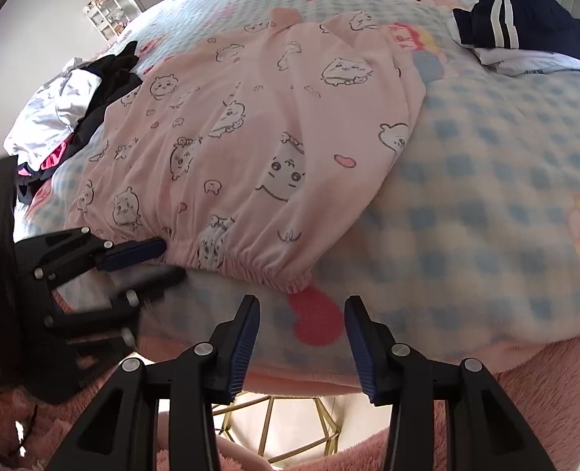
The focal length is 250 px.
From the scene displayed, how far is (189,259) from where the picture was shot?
0.167 meters

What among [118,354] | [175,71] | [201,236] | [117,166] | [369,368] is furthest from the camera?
[175,71]

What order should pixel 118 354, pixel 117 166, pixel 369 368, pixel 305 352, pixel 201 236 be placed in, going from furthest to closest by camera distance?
1. pixel 117 166
2. pixel 201 236
3. pixel 305 352
4. pixel 118 354
5. pixel 369 368

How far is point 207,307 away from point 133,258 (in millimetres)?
67

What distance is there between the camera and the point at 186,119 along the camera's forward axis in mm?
204

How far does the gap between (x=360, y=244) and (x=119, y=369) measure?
129 mm

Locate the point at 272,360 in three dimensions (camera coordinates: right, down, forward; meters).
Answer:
(-0.012, 0.079, 0.144)

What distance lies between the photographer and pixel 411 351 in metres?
0.072

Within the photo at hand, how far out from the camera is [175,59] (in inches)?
10.25

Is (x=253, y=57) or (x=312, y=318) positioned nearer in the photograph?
(x=312, y=318)

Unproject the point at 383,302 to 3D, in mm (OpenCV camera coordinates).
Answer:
(49, 36, 123)

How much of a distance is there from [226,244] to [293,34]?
23.7cm

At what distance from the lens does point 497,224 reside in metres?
0.100

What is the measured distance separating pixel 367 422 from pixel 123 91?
0.889m

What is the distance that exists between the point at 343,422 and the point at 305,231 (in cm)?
59.4

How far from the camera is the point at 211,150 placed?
17.5 cm

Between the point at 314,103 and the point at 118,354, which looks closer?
the point at 118,354

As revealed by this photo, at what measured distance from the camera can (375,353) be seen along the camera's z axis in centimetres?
7.6

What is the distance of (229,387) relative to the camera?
0.217ft

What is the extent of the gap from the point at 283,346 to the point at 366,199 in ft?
0.316

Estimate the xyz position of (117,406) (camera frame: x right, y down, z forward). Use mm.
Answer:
(-55, 53, 51)

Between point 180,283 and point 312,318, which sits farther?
point 180,283

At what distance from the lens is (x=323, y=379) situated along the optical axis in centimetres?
13.7
